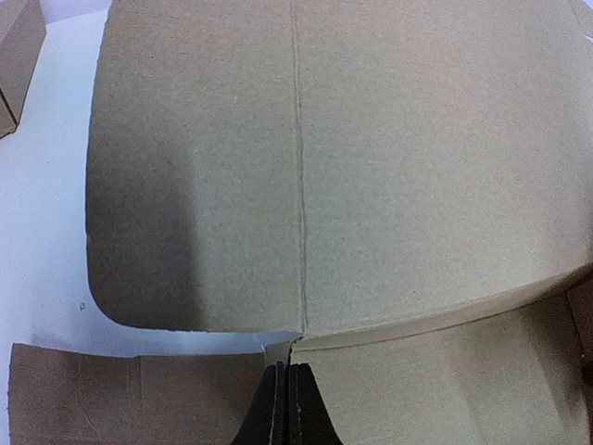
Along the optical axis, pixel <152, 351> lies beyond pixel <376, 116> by 3.9 centimetres.
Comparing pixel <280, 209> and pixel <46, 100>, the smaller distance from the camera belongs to pixel <280, 209>.
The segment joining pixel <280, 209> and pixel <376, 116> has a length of 4.5 centimetres.
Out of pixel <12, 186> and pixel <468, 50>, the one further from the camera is pixel <12, 186>.
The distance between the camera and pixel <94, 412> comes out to 11.5 centimetres.
